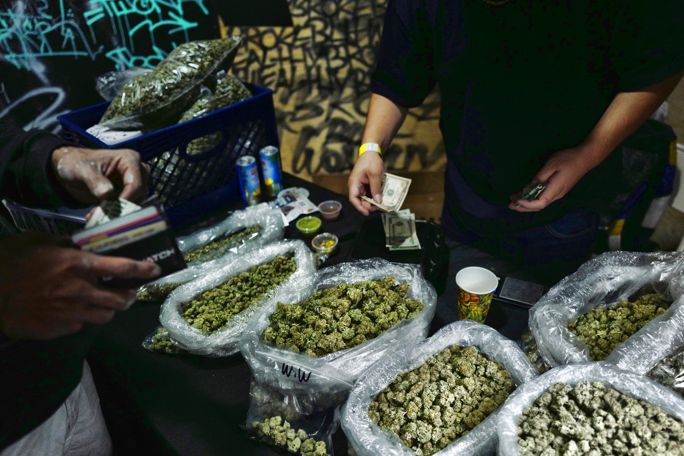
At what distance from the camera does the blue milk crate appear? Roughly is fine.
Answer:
41 in
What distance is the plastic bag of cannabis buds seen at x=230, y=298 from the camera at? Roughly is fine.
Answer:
33 in
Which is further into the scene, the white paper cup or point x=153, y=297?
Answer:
point x=153, y=297
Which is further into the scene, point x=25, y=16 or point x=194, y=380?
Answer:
point x=25, y=16
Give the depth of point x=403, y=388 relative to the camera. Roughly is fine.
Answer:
26 in
